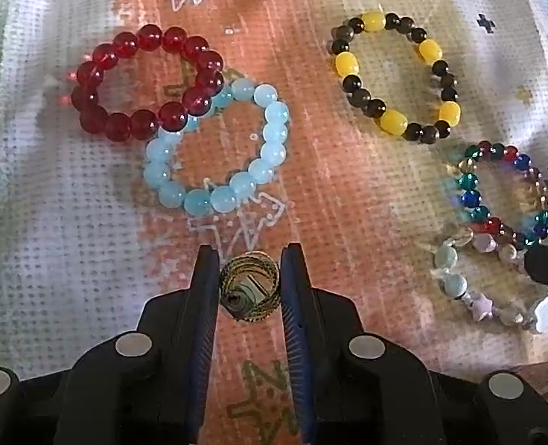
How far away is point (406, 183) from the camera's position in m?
0.221

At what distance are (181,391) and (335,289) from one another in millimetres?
130

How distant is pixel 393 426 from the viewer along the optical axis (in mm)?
65

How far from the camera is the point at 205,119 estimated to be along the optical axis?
21.0cm

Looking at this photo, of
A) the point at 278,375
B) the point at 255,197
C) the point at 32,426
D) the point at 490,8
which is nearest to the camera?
the point at 32,426

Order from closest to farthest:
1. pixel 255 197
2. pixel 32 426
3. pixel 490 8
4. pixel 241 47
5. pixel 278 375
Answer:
pixel 32 426 → pixel 278 375 → pixel 255 197 → pixel 241 47 → pixel 490 8

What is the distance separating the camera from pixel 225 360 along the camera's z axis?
7.13 inches

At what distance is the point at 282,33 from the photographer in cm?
23.4

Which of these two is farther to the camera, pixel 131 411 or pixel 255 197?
pixel 255 197

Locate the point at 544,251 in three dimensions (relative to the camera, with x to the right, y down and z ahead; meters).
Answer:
(0.120, 0.017, 0.179)

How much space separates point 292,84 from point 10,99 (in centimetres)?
14.3

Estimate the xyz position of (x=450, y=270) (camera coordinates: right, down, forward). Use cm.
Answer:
(8.5, 2.5, 21.0)

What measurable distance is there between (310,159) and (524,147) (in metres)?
0.135

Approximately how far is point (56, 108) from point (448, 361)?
21.8 centimetres

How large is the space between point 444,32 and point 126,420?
271mm

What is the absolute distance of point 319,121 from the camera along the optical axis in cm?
22.2

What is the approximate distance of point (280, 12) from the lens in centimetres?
23.8

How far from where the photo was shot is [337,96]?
229mm

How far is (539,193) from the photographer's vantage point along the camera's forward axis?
0.765ft

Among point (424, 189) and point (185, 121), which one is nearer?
point (185, 121)

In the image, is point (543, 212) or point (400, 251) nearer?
point (400, 251)

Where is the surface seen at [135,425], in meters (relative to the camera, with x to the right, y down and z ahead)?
(-0.022, 0.034, 0.069)

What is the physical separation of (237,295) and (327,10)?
190mm
